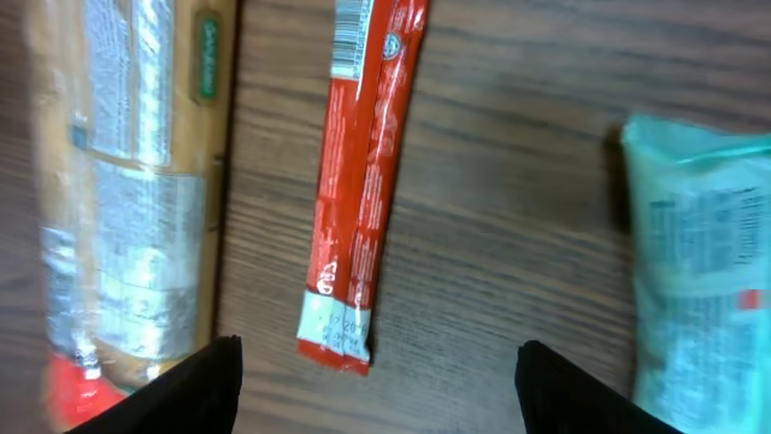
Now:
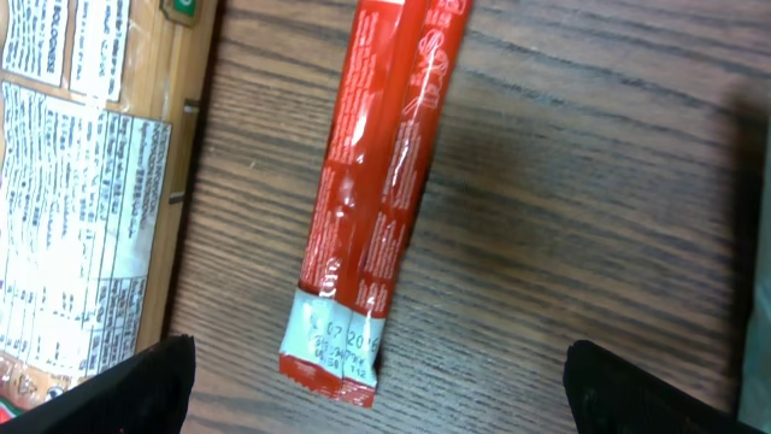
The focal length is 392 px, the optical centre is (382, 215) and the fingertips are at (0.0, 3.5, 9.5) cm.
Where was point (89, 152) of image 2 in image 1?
[151, 202]
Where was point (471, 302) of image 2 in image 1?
[436, 294]
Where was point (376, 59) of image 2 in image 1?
[345, 121]
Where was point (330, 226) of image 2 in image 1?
[324, 243]
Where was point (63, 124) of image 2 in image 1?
[133, 185]
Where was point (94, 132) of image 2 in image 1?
[154, 188]
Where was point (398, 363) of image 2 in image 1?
[385, 342]
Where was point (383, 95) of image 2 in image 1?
[353, 147]
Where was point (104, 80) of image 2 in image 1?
[159, 154]
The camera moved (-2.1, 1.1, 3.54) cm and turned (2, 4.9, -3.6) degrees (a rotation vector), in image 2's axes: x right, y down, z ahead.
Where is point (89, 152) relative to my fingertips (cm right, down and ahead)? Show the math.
In image 1: (151, 202)
Lens distortion: small
With the camera's turn undone = (151, 202) rotated by (-2, -4.9, 3.6) degrees = (105, 199)
Parallax in y = 199 - 152 = 47 px
Pixels from centre = 199 - 215 = -16 px
Depth = (focal length * move down - pixels from centre * move ahead) / parallax = (392 * 1.1 - (-16) * 3.54) / 47 = (431.2 - (-56.64)) / 47 = 487.84 / 47 = 10.4 cm
Right of the camera = (x - centre x) * depth / focal length = (89 - 382) * 10.4 / 392 = -7.8 cm
Down from the camera = (y - centre y) * depth / focal length = (152 - 215) * 10.4 / 392 = -1.7 cm
From the fingertips = (right, down, depth) - fingertips = (-7.8, -1.7, 10.4) - (0.0, 3.5, 9.5) = (-7.8, -5.2, 0.9) cm
Is that point where the fingertips would close? no
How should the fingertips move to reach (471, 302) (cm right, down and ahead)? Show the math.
In image 1: (436, 294)
Lens distortion: small
With the camera's turn undone = (436, 294) rotated by (-2, -4.9, 3.6) degrees = (397, 310)
Parallax in x = 397 - 471 = -74 px
Pixels from centre = 397 - 382 = 15 px
Depth = (focal length * move right - pixels from centre * move ahead) / parallax = (392 * (-2.1) - 15 * 3.54) / (-74) = (-823.2 - 53.1) / (-74) = -876.3 / (-74) = 11.8 cm
Right of the camera = (x - centre x) * depth / focal length = (471 - 382) * 11.8 / 392 = 2.7 cm
Down from the camera = (y - centre y) * depth / focal length = (302 - 215) * 11.8 / 392 = 2.6 cm
From the fingertips = (right, down, depth) - fingertips = (2.7, 2.6, 11.8) - (0.0, 3.5, 9.5) = (2.7, -0.9, 2.3) cm
Is that point where the fingertips would close? no
